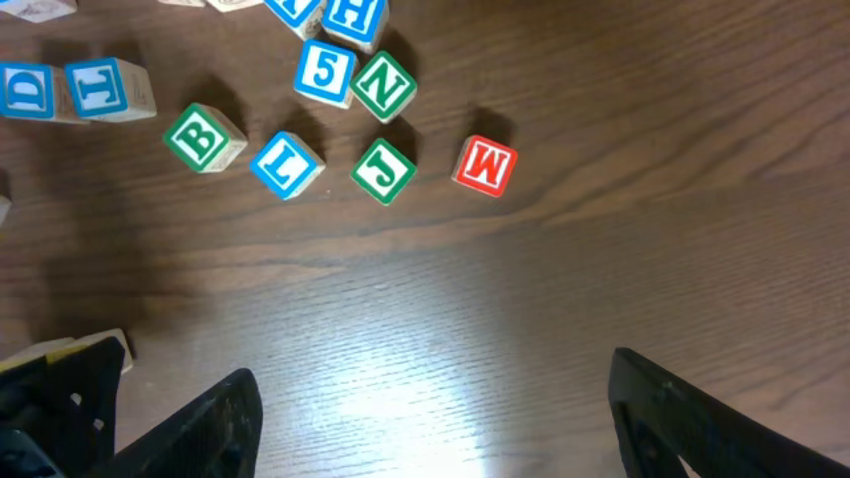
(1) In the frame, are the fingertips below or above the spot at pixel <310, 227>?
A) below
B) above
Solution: A) below
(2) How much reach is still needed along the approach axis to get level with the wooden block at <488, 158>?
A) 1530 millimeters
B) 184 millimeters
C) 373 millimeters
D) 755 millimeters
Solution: B) 184 millimeters
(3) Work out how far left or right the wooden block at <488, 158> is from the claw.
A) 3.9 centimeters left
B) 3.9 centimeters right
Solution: B) 3.9 centimeters right
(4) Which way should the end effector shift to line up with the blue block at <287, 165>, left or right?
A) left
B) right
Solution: A) left
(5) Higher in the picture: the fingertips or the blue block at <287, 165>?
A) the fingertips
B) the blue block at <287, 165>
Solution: B) the blue block at <287, 165>
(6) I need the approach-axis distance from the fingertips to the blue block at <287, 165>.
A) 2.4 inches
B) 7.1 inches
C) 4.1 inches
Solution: B) 7.1 inches
